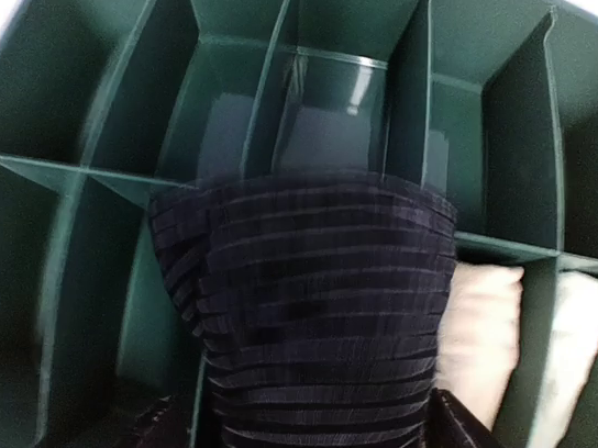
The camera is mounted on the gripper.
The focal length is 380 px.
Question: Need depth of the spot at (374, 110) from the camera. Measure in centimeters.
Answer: Roughly 20 centimeters.

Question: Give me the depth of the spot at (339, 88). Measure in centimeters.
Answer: 20 centimeters or so.

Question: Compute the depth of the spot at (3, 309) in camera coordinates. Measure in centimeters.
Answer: About 15 centimeters.

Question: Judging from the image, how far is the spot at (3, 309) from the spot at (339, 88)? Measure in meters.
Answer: They're about 0.22 meters apart.

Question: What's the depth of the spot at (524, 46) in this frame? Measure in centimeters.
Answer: 15 centimeters.

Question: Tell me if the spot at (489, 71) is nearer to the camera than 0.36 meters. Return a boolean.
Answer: True

